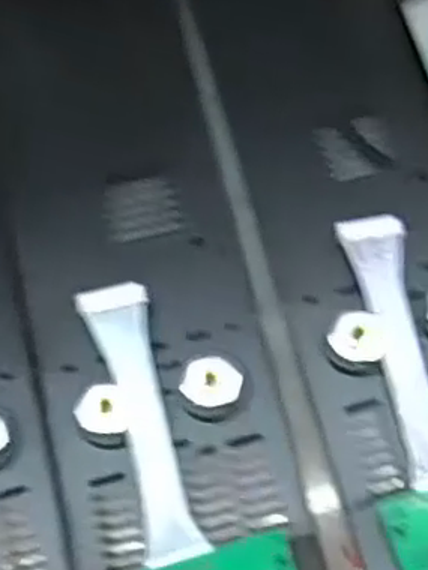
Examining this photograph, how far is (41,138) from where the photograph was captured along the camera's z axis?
18.33 inches

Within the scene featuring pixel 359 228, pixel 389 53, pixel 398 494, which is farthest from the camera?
pixel 389 53

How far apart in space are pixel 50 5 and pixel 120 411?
0.21m

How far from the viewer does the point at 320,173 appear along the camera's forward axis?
0.43 metres

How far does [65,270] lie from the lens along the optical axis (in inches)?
17.18

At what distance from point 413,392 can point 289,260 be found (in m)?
0.08

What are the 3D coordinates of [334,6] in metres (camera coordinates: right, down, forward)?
(0.059, -0.135, 0.470)

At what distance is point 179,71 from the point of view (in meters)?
0.47

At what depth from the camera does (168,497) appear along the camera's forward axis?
14.97 inches

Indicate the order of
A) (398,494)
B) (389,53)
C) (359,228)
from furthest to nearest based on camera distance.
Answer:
(389,53) → (359,228) → (398,494)

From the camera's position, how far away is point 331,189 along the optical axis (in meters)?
0.42

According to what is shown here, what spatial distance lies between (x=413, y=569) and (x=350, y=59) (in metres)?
0.24

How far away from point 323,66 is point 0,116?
155 mm

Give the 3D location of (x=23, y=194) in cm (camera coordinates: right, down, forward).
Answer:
(-8.7, -4.1, 45.5)

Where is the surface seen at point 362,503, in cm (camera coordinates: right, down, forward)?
(5.9, 8.8, 37.3)

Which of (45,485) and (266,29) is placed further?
(266,29)

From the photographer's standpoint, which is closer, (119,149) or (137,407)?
(137,407)

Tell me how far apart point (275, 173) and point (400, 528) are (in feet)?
0.55

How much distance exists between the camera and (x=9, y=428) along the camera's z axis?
40.4cm

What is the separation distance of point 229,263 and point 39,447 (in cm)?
11.4

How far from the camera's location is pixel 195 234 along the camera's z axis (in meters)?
0.44

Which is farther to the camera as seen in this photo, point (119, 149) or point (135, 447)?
point (119, 149)

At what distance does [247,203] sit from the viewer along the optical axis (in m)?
0.43
